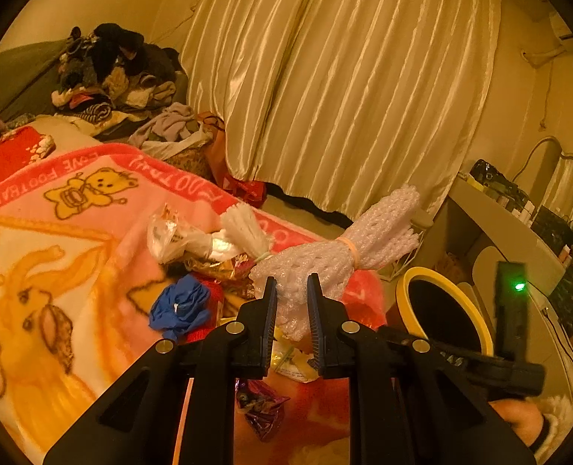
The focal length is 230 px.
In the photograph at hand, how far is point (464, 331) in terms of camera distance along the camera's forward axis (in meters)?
0.36

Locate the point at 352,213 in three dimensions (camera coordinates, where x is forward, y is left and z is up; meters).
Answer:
(1.501, -0.445, 0.127)

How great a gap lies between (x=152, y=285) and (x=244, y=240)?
128 millimetres

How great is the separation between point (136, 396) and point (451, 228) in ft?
5.65

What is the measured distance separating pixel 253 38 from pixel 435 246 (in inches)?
74.21

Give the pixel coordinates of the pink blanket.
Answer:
(83, 231)

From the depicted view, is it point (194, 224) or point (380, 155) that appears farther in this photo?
point (380, 155)

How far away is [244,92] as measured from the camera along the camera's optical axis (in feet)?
4.05

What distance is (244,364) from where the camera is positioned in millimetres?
64

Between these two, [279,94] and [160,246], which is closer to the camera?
[160,246]

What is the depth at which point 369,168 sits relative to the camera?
133.5 centimetres

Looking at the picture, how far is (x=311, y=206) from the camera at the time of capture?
1644 millimetres

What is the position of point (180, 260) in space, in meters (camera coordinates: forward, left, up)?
(0.260, 0.130, -0.034)

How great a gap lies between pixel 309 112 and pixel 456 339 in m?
1.36

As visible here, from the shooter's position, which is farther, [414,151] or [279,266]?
[414,151]

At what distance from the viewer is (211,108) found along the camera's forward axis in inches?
57.51

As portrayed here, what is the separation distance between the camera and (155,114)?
1.28 metres

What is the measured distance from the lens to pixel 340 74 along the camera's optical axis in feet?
3.67
